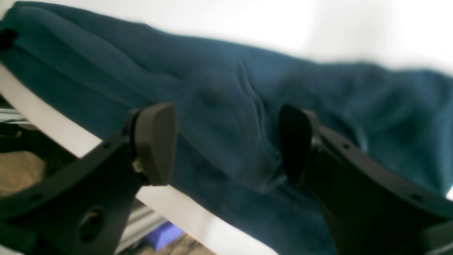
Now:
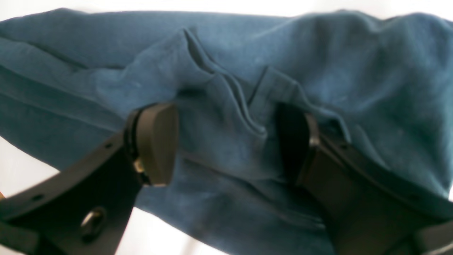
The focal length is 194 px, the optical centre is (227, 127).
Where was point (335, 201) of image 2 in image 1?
on the gripper
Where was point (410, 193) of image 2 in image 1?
on the gripper
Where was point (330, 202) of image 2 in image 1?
on the gripper
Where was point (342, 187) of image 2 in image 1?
on the gripper
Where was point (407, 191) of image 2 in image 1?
on the gripper
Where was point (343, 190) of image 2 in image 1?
on the gripper
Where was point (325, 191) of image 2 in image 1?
on the gripper
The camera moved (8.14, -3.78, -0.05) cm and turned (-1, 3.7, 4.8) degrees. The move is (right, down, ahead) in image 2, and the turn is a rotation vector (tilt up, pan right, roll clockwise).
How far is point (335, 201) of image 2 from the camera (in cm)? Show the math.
In image 1: it moves with the camera, so can't triangulate
Depth by eye: about 7.1 cm
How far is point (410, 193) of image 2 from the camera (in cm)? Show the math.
In image 1: it moves with the camera, so can't triangulate
Depth by eye: about 5.2 cm
